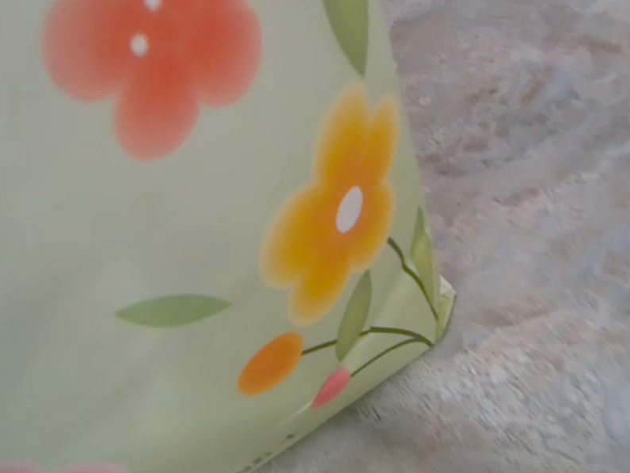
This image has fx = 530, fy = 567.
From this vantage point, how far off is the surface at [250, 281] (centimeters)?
Depth: 10.8 cm.
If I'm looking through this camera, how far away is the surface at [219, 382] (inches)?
The depth is 4.7 in.
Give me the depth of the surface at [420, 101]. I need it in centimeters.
The surface at [420, 101] sits about 24.6 cm away.
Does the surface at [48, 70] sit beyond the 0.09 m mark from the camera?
nope
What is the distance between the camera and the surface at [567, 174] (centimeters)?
I'd say 20.2 cm.
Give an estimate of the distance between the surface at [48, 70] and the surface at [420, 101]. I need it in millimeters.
Straight line: 196 mm.
